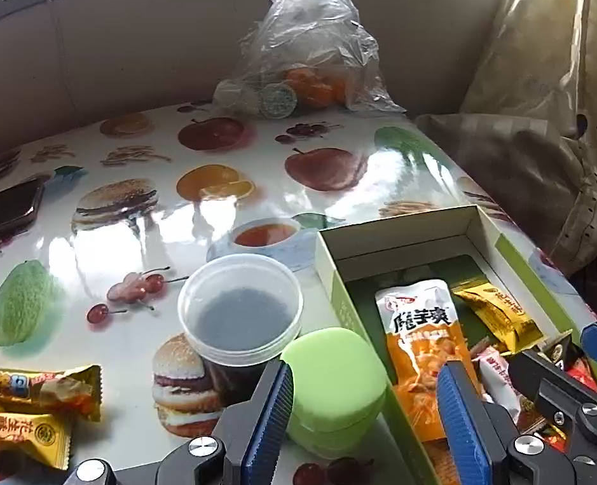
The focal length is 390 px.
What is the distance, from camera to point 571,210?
54.3 cm

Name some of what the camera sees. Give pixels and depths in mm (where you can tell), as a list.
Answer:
- green lidded jar [336,386]: 170 mm
- gold candy [498,315]: 244 mm
- green-edged cardboard box [338,283]: 250 mm
- long orange packet [421,346]: 232 mm
- clear plastic cup [240,308]
- curtain [574,35]: 468 mm

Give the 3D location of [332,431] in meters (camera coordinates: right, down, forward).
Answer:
(0.014, 0.089, 0.170)

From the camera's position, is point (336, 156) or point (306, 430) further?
point (336, 156)

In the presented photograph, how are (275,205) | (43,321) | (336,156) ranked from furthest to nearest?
(336,156) → (275,205) → (43,321)

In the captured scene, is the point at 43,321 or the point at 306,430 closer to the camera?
the point at 306,430

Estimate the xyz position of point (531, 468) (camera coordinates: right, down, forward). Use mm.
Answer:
(45, 45, 58)

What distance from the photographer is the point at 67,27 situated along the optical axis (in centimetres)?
42.5

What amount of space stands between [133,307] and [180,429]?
4.10 inches

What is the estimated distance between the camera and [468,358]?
0.22m

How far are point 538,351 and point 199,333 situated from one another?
21.8 centimetres

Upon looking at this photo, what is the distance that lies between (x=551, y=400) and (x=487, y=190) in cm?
55.9

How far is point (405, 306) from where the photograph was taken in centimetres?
26.1

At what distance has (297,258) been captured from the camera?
12.35 inches

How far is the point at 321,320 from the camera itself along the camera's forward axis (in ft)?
0.89

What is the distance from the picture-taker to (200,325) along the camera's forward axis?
197mm

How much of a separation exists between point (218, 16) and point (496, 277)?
1.649 feet

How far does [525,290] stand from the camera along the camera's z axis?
0.27 metres
